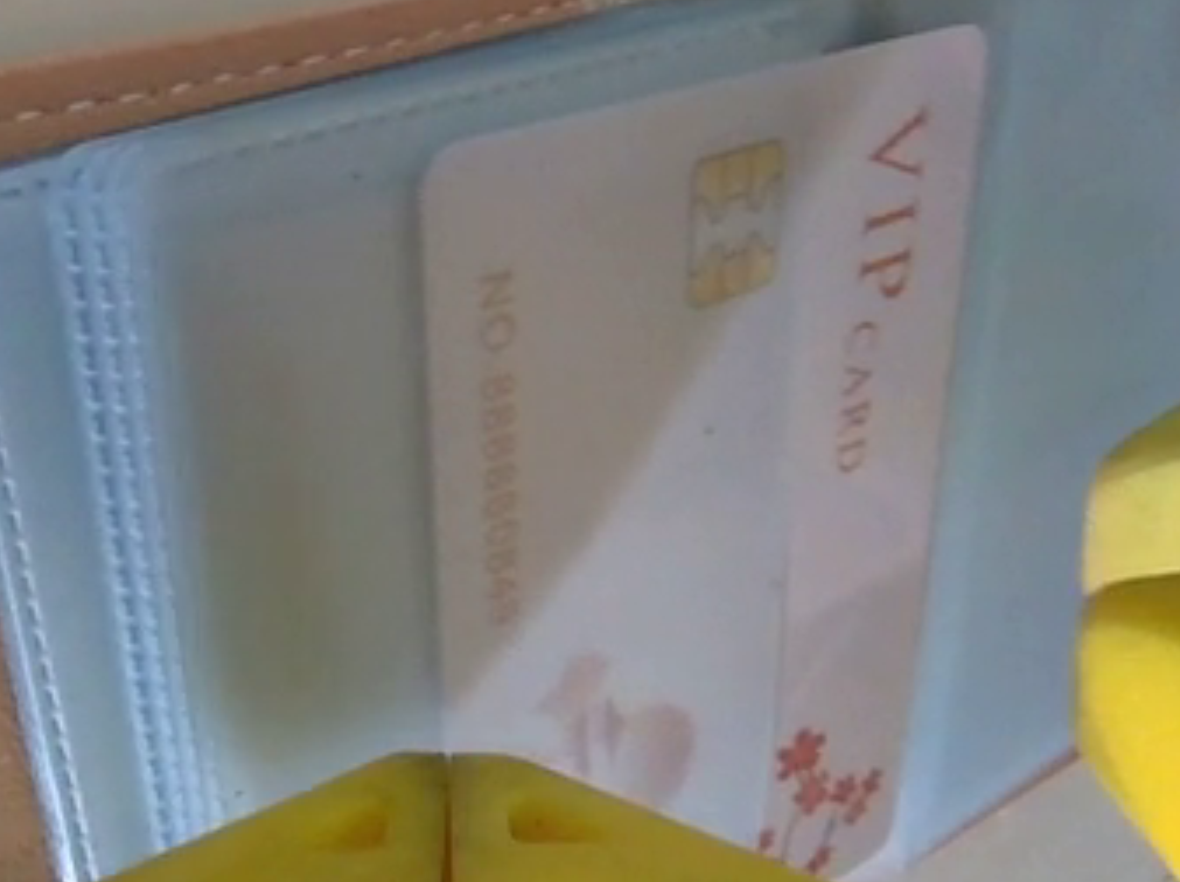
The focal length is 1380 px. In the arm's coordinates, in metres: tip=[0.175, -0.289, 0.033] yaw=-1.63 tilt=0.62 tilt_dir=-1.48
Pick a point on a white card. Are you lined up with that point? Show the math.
White card: at (670, 491)
Where the gripper would land, going straight down: (400, 778)
Error right in the image ≈ 0.025 m
Error up in the image ≈ 0.016 m
Image right, in the arm's axes = (cos(yaw), sin(yaw)) = (cos(-1.63), sin(-1.63)) = (-0.059, -0.998)
Image up, in the arm's axes = (-sin(yaw), cos(yaw)) = (0.998, -0.059)
Move = error right × image right + error up × image up = 0.025 × (-0.059, -0.998) + 0.016 × (0.998, -0.059) = (0.014, -0.026) m
Target = tip + move = (0.175, -0.289) + (0.014, -0.026) = (0.189, -0.315) m
Length of the move = √(0.014² + (-0.026)²) = 0.030 m
Lined up (within 0.02 m)? 0.030 ≥ 0.02, so no
